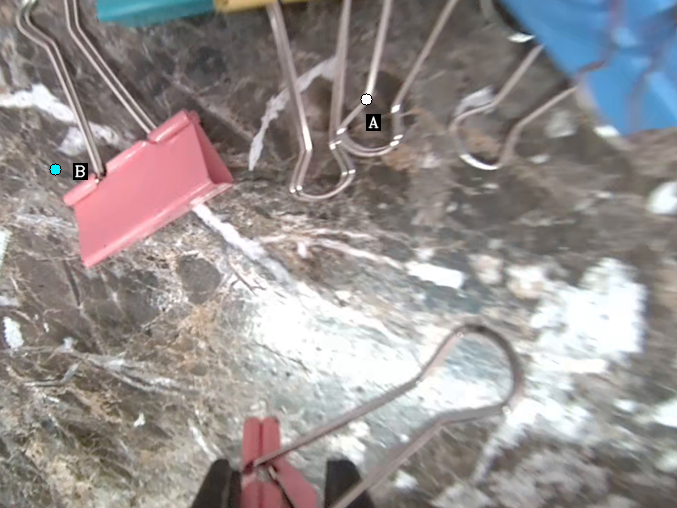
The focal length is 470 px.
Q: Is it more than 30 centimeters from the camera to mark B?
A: No
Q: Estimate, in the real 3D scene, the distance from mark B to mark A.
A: 10.8 centimeters
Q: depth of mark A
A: 13.2 centimeters
